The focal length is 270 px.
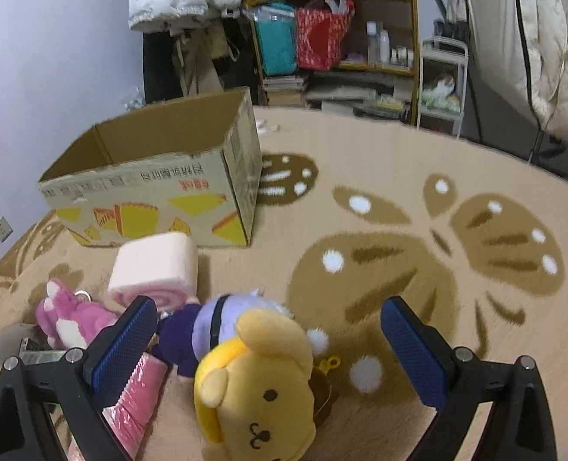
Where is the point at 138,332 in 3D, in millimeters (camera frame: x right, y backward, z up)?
(-53, -83, -39)

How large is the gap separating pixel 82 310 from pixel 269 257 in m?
0.176

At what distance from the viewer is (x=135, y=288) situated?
0.179m

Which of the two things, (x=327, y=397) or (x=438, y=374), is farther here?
(x=327, y=397)

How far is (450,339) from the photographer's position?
0.541ft

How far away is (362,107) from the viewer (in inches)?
39.44

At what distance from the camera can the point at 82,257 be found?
0.269 metres

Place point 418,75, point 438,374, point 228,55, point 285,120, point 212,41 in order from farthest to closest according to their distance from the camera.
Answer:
point 228,55 > point 212,41 > point 418,75 > point 285,120 > point 438,374

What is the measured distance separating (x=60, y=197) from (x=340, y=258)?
11.67 inches

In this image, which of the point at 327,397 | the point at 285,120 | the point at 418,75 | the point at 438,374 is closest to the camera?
the point at 438,374

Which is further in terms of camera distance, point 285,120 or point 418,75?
point 418,75

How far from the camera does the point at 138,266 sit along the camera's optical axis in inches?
7.44

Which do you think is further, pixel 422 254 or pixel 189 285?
pixel 422 254

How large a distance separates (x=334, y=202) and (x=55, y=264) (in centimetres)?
37.2

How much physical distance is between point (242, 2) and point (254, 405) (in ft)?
4.024

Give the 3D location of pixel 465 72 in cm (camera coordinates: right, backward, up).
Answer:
(66.4, -65.9, 55.5)

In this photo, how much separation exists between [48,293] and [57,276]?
0.378 ft

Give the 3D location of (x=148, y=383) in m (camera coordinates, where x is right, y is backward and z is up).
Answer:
(-0.095, -0.150, -0.111)

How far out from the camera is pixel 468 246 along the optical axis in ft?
0.723

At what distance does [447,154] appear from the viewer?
1.150 ft

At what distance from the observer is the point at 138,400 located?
139 mm

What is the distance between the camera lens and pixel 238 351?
121 millimetres

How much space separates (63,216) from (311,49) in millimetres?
973
